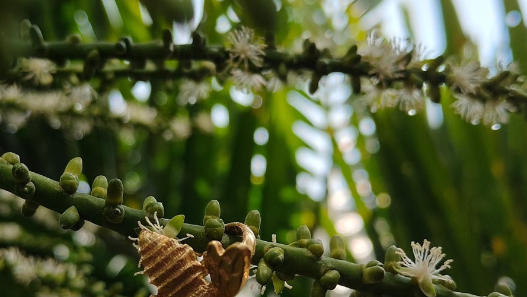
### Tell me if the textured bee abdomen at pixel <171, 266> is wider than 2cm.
No.

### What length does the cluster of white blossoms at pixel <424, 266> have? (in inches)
0.4in.

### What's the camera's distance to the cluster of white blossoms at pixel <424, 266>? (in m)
0.192m.

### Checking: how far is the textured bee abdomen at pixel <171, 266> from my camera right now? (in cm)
19.5cm.

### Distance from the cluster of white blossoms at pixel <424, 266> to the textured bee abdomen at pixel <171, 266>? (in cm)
4.1cm.

